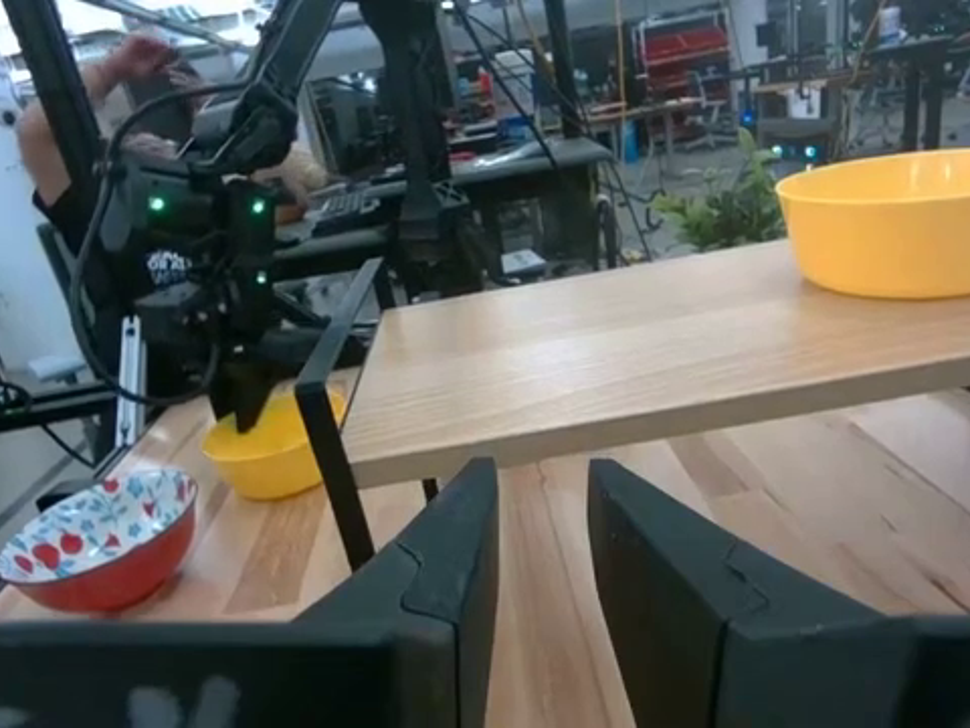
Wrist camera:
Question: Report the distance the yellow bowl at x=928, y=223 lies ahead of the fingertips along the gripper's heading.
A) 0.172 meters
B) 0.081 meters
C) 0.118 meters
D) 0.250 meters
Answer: A

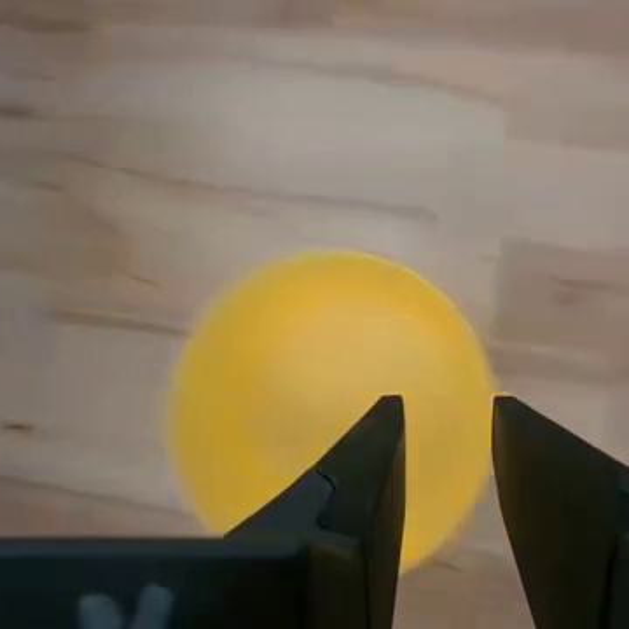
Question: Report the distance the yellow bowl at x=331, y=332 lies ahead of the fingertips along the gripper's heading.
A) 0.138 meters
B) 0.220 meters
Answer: A

